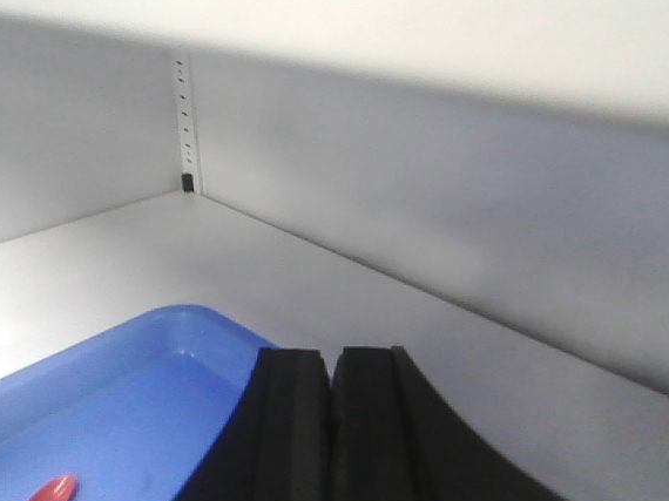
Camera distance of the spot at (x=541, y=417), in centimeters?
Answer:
Looks like 38.6 centimeters.
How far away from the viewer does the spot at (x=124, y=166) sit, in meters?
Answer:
The camera is 0.675 meters from the spot at (x=124, y=166).
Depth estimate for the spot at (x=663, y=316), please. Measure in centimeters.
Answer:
Around 39.7 centimeters.
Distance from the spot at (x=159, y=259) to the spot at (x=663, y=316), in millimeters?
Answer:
About 434 millimeters apart.
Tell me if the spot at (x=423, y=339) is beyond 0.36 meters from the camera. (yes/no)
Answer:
Yes
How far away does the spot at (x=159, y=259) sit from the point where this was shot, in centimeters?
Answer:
I'd estimate 57.5 centimeters.
